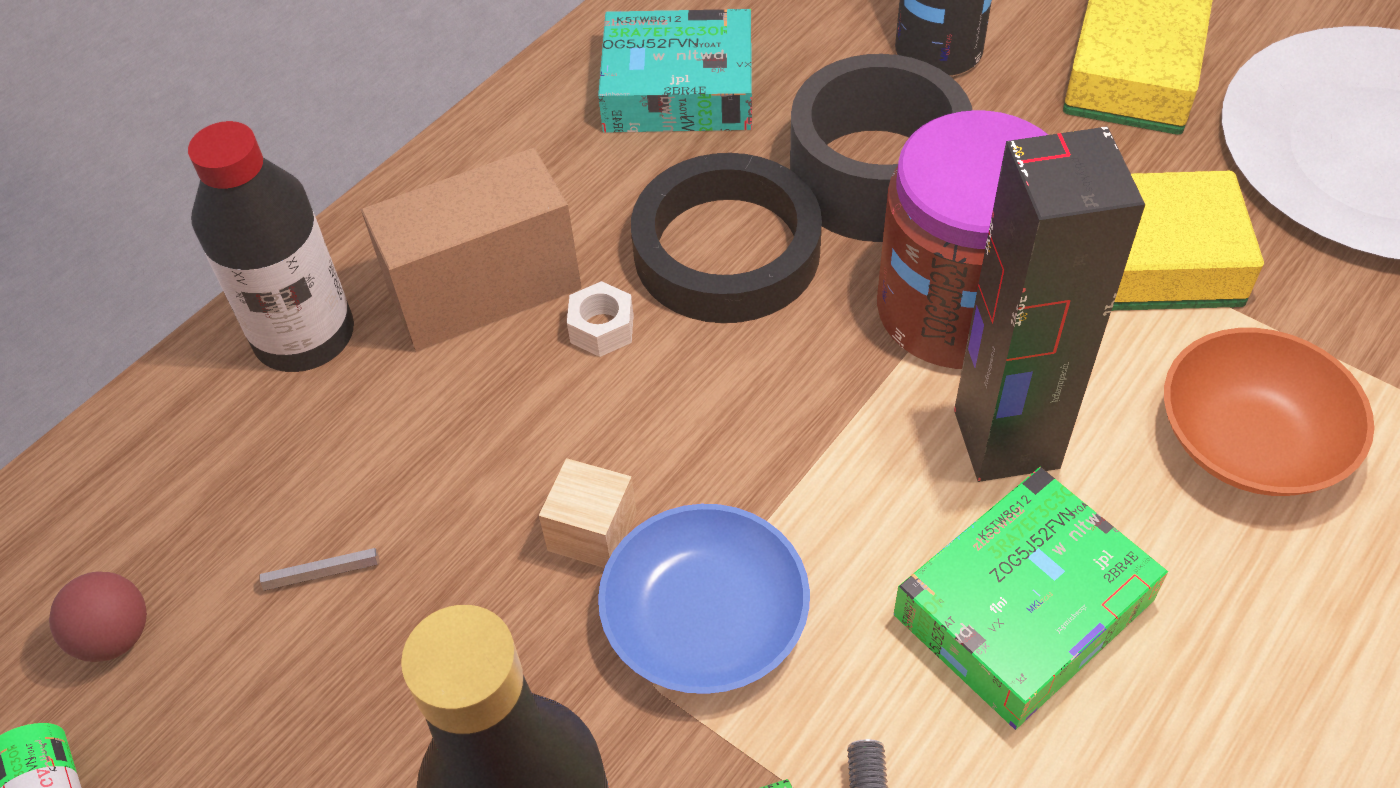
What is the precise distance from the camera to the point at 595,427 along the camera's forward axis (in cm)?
69.1

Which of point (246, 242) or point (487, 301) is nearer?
point (246, 242)

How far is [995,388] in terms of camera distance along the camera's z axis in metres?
0.607

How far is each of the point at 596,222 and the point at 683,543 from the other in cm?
21.6

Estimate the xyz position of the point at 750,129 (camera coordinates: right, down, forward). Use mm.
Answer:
(30, -155, 809)

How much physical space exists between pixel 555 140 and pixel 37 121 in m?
1.715

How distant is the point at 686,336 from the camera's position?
72.3cm

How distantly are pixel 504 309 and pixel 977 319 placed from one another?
0.252m

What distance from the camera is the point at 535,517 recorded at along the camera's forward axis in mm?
662

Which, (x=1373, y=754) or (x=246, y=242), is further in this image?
(x=246, y=242)

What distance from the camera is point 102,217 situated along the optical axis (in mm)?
2070

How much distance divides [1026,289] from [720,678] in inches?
8.27

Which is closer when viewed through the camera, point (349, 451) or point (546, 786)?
point (546, 786)

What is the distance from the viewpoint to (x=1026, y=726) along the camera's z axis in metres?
0.591

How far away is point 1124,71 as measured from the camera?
0.776 m

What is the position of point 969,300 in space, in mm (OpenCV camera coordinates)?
(127, -44, 652)

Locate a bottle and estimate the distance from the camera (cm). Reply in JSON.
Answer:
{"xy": [267, 251], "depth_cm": 64.7}

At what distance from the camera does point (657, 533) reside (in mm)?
638
